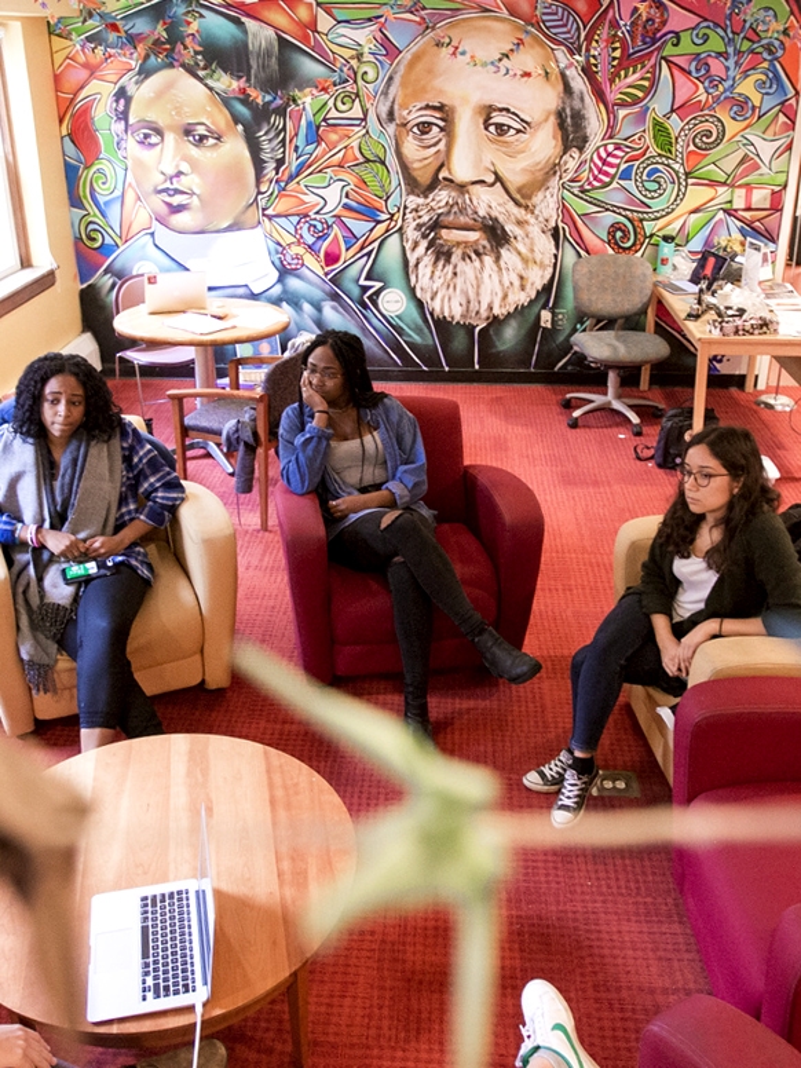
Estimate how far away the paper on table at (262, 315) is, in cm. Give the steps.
Endpoints: (236, 312), (289, 319)
Real size ≈ 26.9 cm
Size in the image = √((289 − 236)² + (319 − 312)²) = 53 px
Focal length ≈ 1030 px
Depth = focal length × real size / size in the image = 1030 × 26.9 / 53 = 522.8 cm
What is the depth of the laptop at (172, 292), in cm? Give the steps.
Endpoints: (144, 294), (207, 290)
Real size ≈ 31.0 cm
Size in the image = √((207 − 144)² + (294 − 290)²) = 63 px
Depth = focal length × real size / size in the image = 1030 × 31.0 / 63 = 506.8 cm
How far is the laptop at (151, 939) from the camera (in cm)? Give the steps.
Endpoints: (150, 885), (150, 1014)
Real size ≈ 23.0 cm
Size in the image = 1014 − 885 = 129 px
Depth = focal length × real size / size in the image = 1030 × 23.0 / 129 = 183.6 cm
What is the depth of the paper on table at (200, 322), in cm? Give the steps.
Endpoints: (165, 321), (236, 327)
Real size ≈ 34.1 cm
Size in the image = √((236 − 165)² + (327 − 321)²) = 71 px
Depth = focal length × real size / size in the image = 1030 × 34.1 / 71 = 494.7 cm
